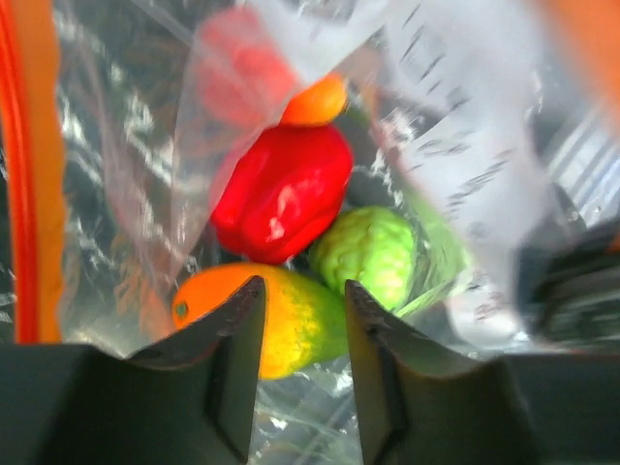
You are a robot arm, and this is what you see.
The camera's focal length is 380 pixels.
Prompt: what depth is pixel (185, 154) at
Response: Around 0.259 metres.

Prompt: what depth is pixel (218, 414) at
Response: Around 0.069 metres.

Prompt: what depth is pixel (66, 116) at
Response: Around 0.235 metres.

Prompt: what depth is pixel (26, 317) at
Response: Around 0.232 metres.

